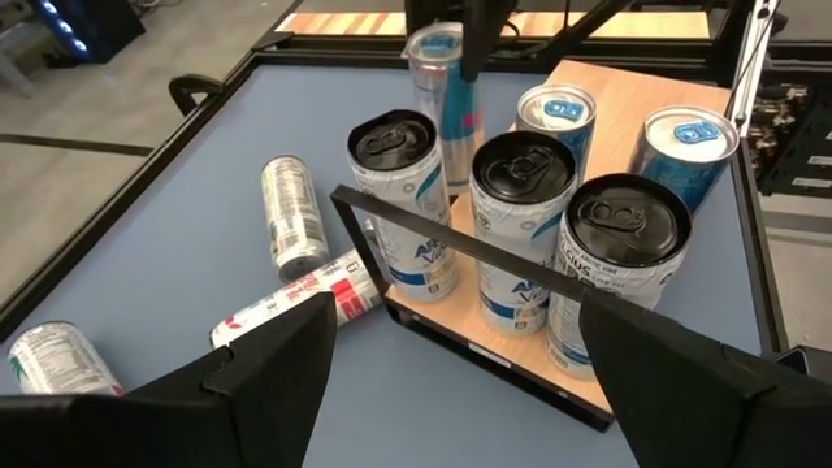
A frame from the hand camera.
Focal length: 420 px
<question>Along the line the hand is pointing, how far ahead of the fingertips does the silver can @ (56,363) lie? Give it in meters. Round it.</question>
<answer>approx. 0.20 meters</answer>
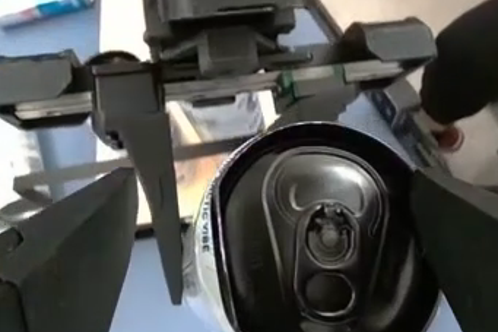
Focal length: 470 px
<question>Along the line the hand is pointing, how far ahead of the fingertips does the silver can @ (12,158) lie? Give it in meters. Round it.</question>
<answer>approx. 0.34 meters</answer>
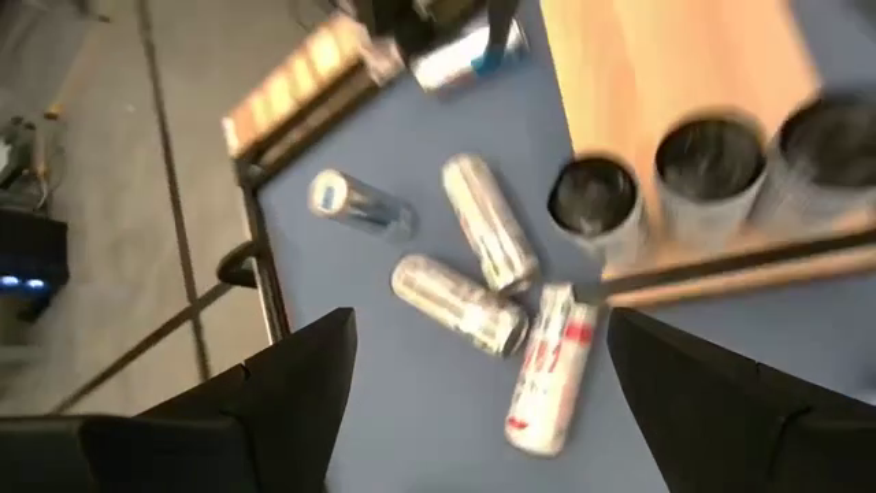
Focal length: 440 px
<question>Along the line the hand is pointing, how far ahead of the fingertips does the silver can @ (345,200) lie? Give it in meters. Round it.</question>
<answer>approx. 0.35 meters</answer>
